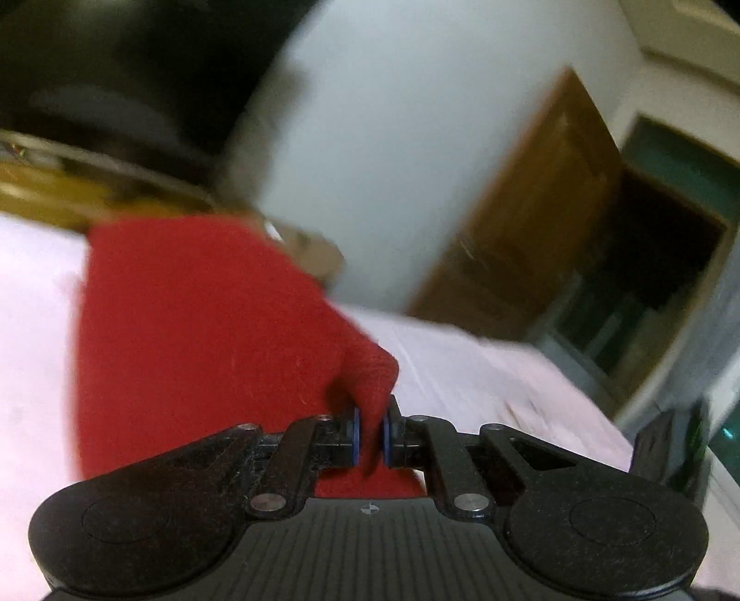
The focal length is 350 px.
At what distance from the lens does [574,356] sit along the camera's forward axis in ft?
8.687

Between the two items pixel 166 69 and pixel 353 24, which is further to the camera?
pixel 353 24

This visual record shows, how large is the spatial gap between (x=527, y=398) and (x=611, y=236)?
93.93 inches

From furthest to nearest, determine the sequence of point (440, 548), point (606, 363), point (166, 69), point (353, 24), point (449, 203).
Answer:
point (606, 363), point (449, 203), point (353, 24), point (166, 69), point (440, 548)

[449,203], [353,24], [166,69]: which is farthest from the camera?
[449,203]

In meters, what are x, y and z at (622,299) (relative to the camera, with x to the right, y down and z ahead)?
(2.120, -0.140, 2.354)

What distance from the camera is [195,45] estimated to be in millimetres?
494

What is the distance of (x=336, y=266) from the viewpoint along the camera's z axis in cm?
103.3

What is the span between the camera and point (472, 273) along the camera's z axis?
148.4 centimetres

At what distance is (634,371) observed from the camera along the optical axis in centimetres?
219.1

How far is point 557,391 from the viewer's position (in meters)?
0.780

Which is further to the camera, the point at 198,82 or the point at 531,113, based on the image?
the point at 531,113

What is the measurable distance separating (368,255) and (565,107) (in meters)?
1.106

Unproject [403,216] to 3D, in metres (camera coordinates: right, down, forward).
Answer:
(0.139, -0.392, 1.340)

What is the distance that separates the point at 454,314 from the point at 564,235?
773 mm

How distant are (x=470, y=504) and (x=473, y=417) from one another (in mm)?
437

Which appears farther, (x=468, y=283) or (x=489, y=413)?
(x=468, y=283)

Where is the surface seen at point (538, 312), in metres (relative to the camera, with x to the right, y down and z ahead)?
(1.038, -0.023, 1.966)

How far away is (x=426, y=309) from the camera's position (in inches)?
58.94

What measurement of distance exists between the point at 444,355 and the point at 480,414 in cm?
14.8

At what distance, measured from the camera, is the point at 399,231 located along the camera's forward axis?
1374 mm

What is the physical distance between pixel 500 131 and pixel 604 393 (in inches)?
89.86

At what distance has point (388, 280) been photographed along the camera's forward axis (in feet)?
4.959
